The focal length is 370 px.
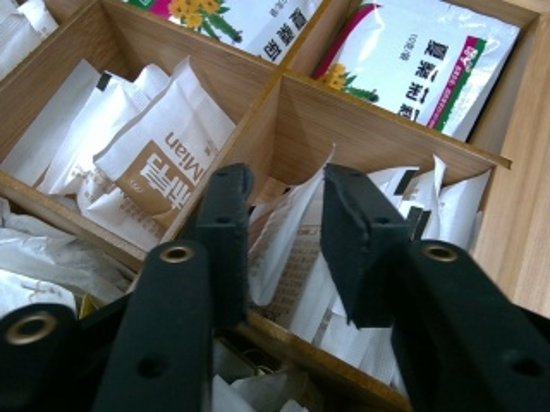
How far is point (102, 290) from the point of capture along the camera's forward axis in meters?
0.100

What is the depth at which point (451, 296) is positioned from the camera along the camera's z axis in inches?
2.20

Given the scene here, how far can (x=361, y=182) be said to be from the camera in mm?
88

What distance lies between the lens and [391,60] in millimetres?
139

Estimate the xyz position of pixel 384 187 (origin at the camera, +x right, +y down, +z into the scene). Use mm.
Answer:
(33, -5, 114)

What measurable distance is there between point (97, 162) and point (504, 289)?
0.110 m

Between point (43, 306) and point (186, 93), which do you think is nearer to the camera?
point (43, 306)

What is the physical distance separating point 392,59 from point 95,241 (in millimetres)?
118

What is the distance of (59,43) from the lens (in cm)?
11.8

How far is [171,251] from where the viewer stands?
0.213 feet

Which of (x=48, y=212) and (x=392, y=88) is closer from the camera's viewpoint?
(x=48, y=212)

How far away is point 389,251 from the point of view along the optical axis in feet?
0.232

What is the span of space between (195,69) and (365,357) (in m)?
0.106

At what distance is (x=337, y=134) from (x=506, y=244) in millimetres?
58

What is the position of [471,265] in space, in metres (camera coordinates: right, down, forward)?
(0.033, 0.010, 0.063)

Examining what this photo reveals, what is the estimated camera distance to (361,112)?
0.372 feet

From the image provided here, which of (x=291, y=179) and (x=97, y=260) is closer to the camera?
(x=97, y=260)
